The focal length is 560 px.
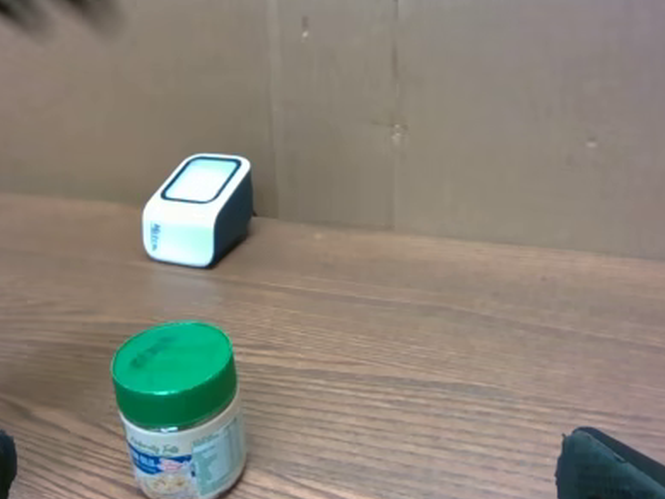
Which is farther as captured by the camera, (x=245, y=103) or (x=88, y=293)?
(x=245, y=103)

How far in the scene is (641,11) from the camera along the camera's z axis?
497mm

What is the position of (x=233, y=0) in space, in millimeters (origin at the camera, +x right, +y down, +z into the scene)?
(-111, -278, 612)

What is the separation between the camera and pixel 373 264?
0.581 meters

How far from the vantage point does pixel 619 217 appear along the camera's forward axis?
571mm

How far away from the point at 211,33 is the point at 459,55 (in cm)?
28.4

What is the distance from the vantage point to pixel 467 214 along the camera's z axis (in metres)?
0.620

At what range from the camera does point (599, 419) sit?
36.9cm

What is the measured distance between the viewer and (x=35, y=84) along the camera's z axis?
779 millimetres

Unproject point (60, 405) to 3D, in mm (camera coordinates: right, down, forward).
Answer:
(-195, 112, 383)

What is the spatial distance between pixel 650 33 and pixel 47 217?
0.718m

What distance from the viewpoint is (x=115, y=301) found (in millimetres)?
519

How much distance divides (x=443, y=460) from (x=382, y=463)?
3.7cm

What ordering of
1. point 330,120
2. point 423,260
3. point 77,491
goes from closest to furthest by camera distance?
point 77,491
point 423,260
point 330,120

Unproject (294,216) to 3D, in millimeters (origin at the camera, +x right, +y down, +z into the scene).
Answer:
(-48, -42, 694)

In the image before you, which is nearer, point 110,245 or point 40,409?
point 40,409

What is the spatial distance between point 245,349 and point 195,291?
0.380 ft

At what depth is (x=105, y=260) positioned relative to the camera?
0.599m

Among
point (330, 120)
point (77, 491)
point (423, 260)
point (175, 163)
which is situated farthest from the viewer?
point (175, 163)

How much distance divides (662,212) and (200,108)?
0.519 meters

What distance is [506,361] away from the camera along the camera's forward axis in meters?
0.425

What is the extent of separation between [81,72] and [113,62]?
0.211ft

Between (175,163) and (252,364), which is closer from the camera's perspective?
(252,364)
